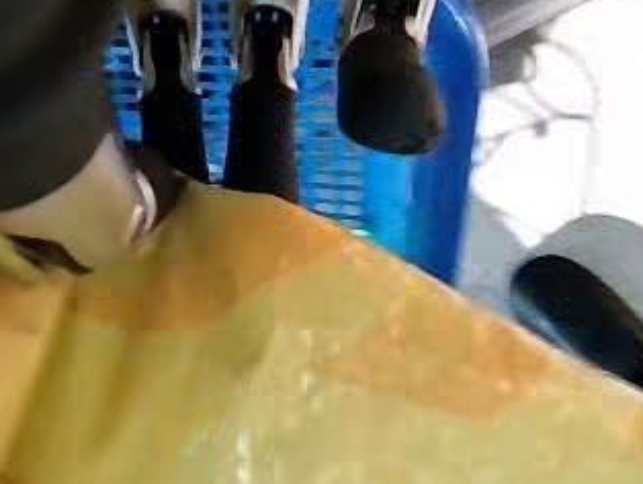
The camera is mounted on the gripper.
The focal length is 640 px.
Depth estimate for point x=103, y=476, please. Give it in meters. 0.096 meters
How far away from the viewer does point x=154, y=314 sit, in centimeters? 10.1 centimeters
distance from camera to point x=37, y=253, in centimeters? 9.1 centimeters
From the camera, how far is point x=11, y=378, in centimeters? 8.1 centimeters
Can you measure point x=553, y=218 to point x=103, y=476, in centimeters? 64.5 centimeters
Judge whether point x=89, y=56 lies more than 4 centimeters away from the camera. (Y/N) Y
